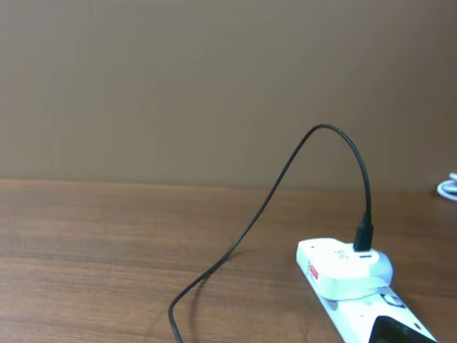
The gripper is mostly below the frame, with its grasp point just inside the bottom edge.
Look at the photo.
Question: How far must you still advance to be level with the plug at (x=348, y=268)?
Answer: In the gripper's forward direction, the gap from the tips to the plug at (x=348, y=268) measures 20.7 centimeters.

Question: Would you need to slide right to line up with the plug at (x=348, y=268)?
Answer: Yep

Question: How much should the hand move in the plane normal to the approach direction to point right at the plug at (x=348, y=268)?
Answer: The in-plane displacement from the gripper axis to the plug at (x=348, y=268) amounts to 14.3 centimeters right and 12.9 centimeters down.

